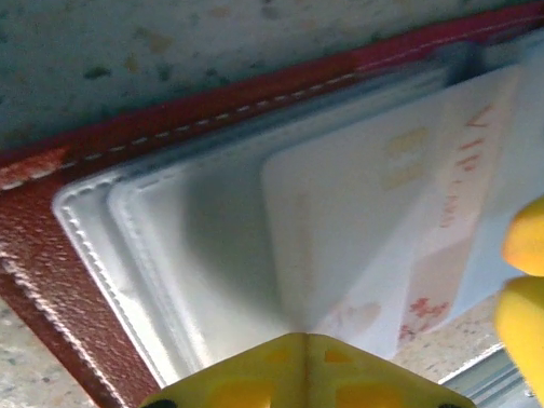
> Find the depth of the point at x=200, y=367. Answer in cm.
8.8 cm
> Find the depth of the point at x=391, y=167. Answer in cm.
8.0 cm
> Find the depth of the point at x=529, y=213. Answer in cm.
9.2 cm
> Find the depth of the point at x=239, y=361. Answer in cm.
7.7 cm
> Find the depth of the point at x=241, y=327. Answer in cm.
8.5 cm
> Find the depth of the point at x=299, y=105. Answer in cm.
6.7 cm
